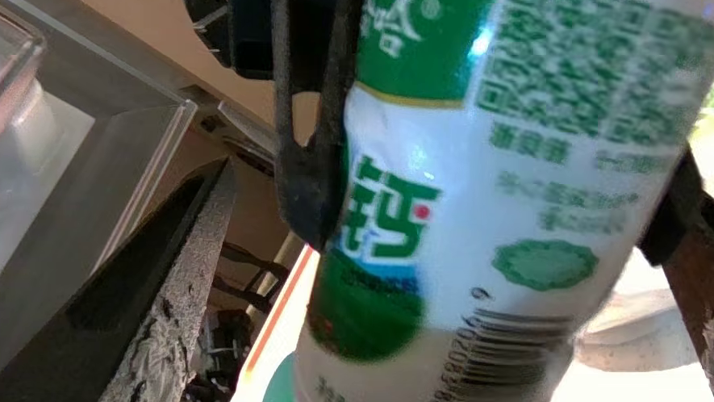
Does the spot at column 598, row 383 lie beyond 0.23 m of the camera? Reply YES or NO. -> YES.
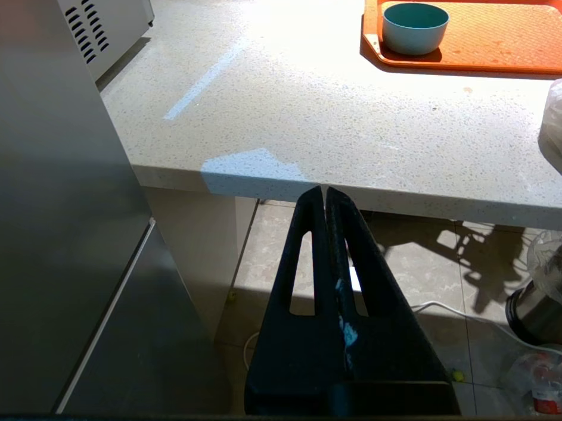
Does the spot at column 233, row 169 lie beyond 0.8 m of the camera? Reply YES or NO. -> NO.
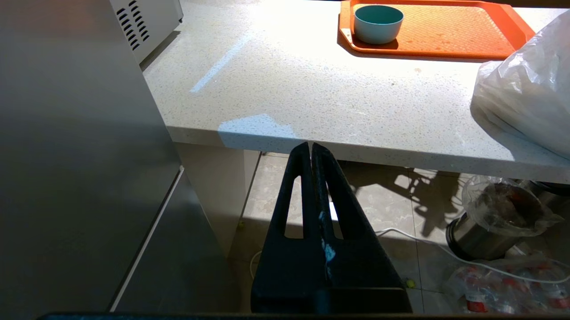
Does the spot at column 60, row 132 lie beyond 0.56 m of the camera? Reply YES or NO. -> NO.
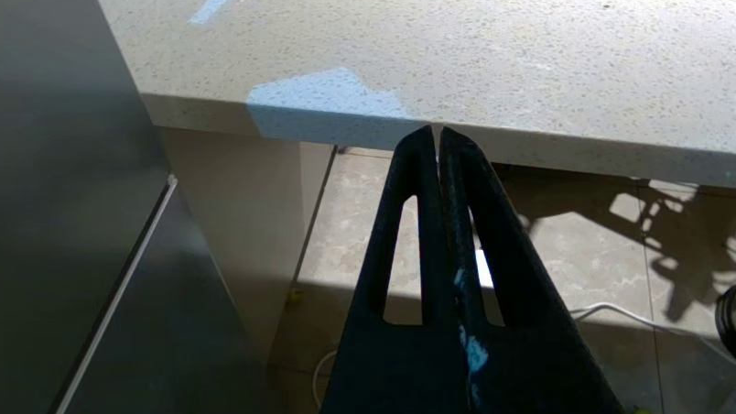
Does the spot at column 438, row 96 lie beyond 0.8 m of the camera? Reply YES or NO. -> NO.
